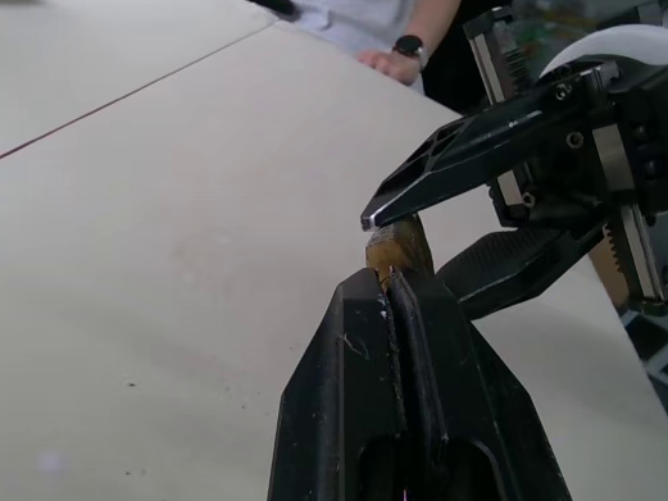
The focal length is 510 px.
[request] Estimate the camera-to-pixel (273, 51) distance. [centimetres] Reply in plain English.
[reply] The z-distance from the camera to pixel (273, 51) is 51.7 centimetres.
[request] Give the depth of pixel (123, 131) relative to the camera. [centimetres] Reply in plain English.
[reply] The range from the camera to pixel (123, 131) is 29.0 centimetres.
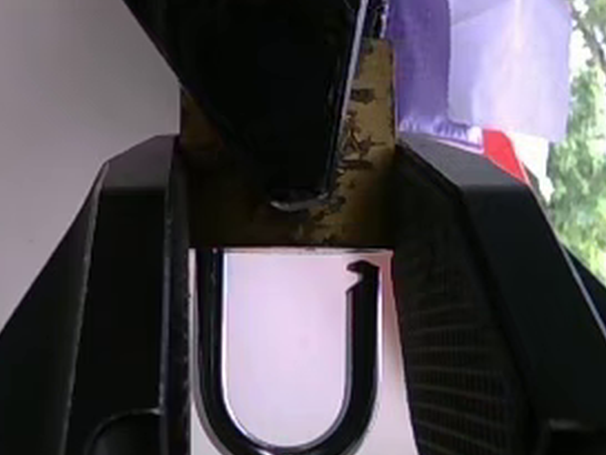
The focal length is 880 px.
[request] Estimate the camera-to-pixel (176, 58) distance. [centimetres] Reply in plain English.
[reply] The z-distance from the camera to pixel (176, 58) is 8.2 centimetres.
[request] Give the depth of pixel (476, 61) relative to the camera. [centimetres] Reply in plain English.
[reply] The range from the camera to pixel (476, 61) is 29.8 centimetres.
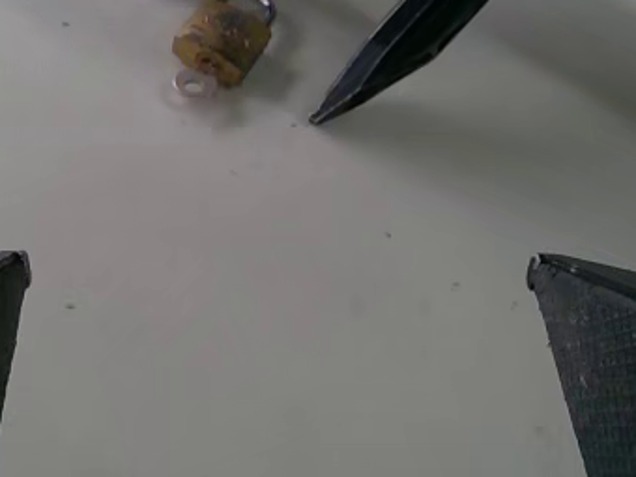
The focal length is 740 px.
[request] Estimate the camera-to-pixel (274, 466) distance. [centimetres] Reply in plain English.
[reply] The z-distance from the camera to pixel (274, 466) is 15.3 centimetres.
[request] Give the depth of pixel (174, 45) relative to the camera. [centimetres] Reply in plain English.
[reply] The range from the camera to pixel (174, 45) is 22.0 centimetres.
